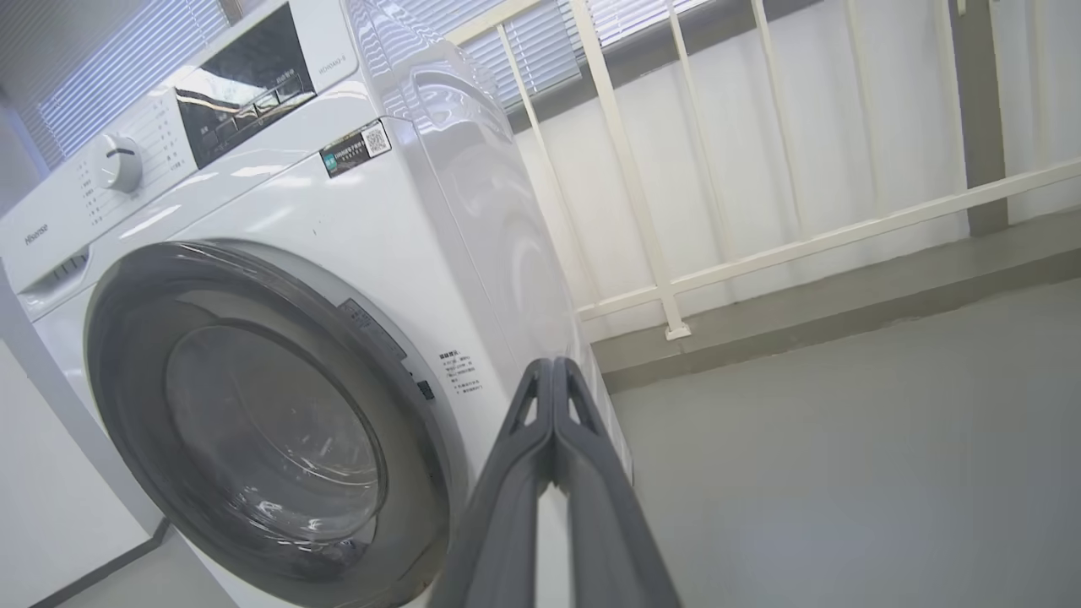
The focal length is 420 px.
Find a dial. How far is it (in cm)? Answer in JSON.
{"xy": [118, 163], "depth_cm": 39.4}
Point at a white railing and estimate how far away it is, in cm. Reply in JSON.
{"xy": [969, 197], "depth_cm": 91.4}
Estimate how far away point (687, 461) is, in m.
0.82
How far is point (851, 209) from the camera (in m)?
1.03
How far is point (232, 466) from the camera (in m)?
0.52
